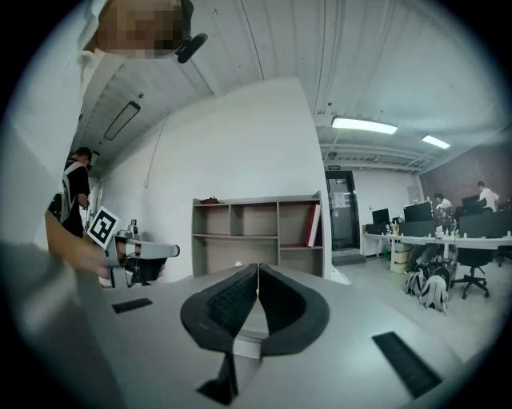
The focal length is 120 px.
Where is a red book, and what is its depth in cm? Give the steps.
Pixel: (314, 217)
Endpoints: (307, 246), (316, 204)
Span in the image = sqrt((316 - 307)**2 + (246 - 204)**2) = 43 px
Physical span ~ 24.0 cm
Depth = focal length * physical span / span in the image = 120 * 24.0 / 43 = 67.0 cm
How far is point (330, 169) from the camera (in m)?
2.802
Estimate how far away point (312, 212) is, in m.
0.702
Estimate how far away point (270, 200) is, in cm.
76.7
